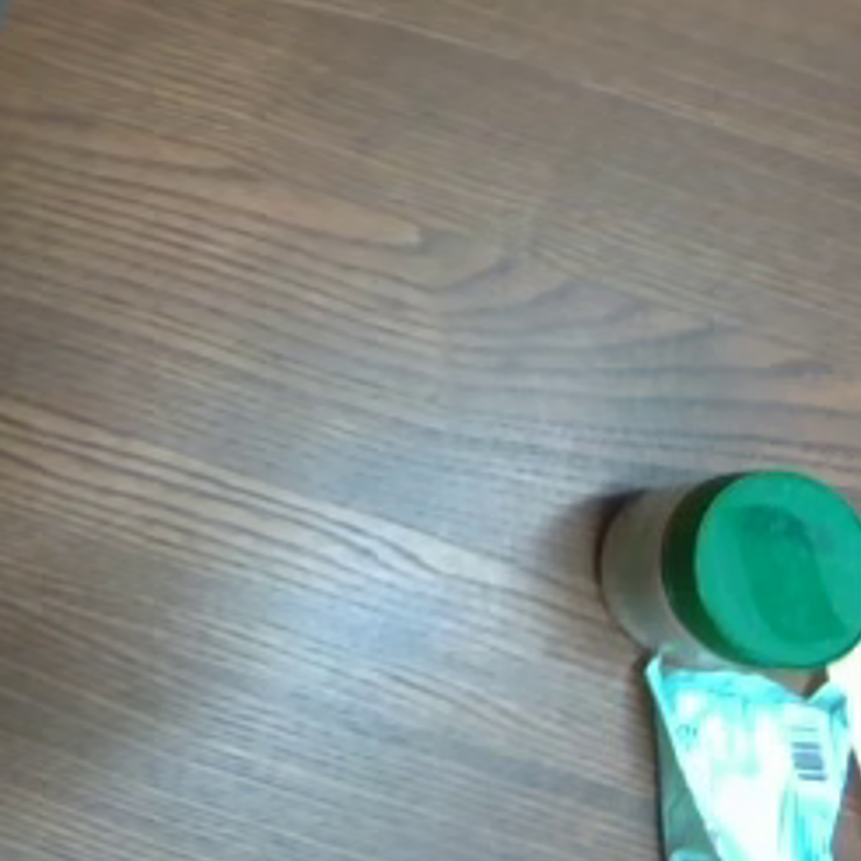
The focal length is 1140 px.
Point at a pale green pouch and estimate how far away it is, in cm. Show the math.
Pixel: (750, 740)
Opposite edges: (659, 778), (845, 778)
Span in pixels = 845 - 659 = 186 px
Physical span ≈ 6.7 cm
Distance = focal length * physical span / span in pixels = 1140 * 6.7 / 186 = 41.1 cm
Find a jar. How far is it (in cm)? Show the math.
Pixel: (736, 554)
Opposite edges: (738, 477), (738, 663)
Span in pixels = 663 - 477 = 186 px
Physical span ≈ 6.0 cm
Distance = focal length * physical span / span in pixels = 1140 * 6.0 / 186 = 36.8 cm
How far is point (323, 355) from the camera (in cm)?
46.6
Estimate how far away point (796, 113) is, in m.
0.518
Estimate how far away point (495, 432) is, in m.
0.465
